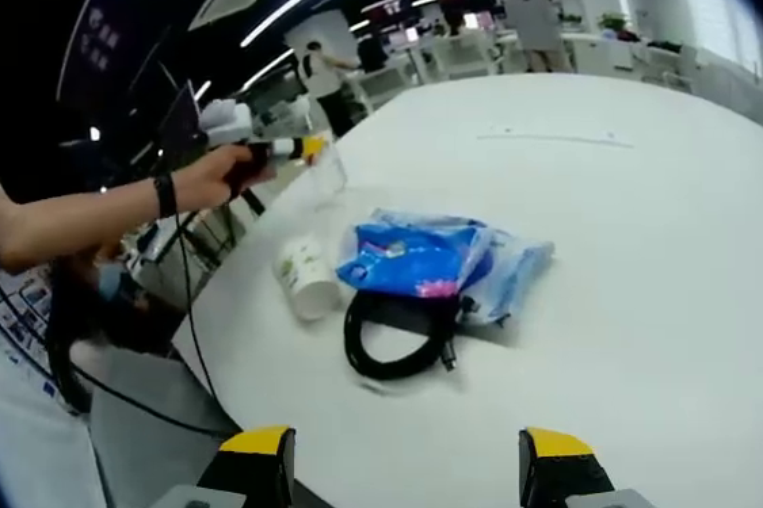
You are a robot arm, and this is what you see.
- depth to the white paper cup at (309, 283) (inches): 11
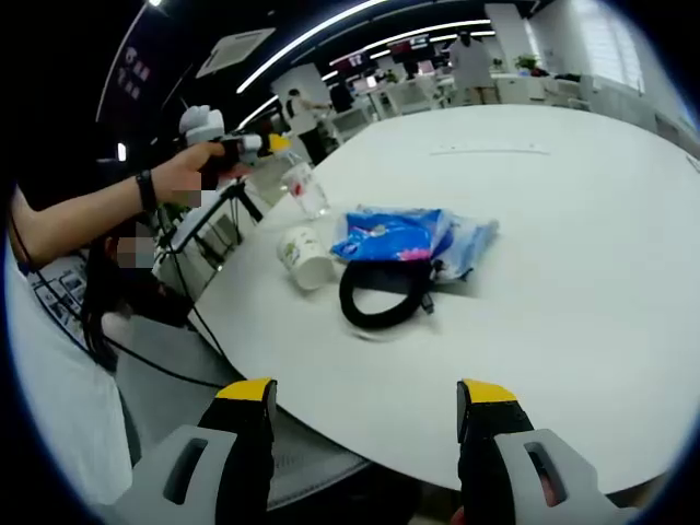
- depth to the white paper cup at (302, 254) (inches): 12
